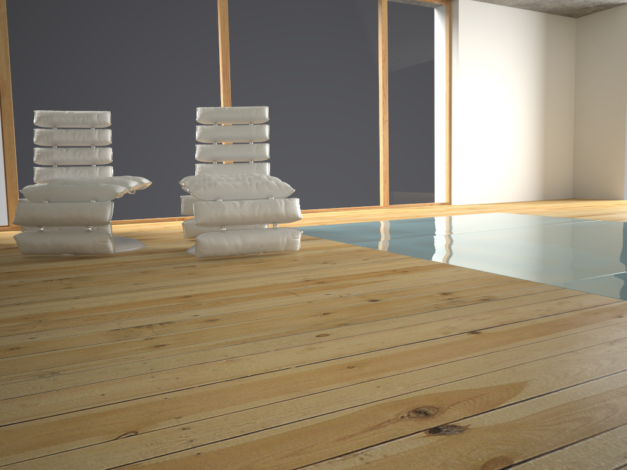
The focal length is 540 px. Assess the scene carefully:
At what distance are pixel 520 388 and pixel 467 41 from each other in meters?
6.13

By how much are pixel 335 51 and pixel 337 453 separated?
5.46 m

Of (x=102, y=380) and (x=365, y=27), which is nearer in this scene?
(x=102, y=380)

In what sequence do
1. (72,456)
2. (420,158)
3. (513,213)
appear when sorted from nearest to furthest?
(72,456) → (513,213) → (420,158)

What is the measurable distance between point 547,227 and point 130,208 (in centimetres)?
353

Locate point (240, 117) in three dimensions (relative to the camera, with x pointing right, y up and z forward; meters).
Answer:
(-0.57, 0.79, 4.27)

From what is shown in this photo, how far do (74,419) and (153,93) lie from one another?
4.41m

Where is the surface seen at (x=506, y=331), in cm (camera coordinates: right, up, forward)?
(52, -30, 146)

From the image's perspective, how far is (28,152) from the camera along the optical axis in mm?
4546

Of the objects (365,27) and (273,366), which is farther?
(365,27)

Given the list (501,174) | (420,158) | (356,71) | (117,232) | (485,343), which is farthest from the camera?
(501,174)

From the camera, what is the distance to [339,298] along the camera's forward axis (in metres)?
1.87

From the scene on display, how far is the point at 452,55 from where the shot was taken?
21.5 ft

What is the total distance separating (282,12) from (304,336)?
15.6 feet

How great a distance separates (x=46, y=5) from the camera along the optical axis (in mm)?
4537

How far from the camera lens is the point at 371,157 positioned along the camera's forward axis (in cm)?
615

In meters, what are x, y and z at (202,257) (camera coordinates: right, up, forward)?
(-0.56, -0.20, 2.75)

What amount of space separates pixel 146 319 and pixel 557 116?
7.04m

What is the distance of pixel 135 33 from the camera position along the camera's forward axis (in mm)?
4877

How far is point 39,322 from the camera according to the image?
1642mm

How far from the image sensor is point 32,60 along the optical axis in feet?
14.8

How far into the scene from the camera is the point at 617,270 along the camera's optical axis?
229cm
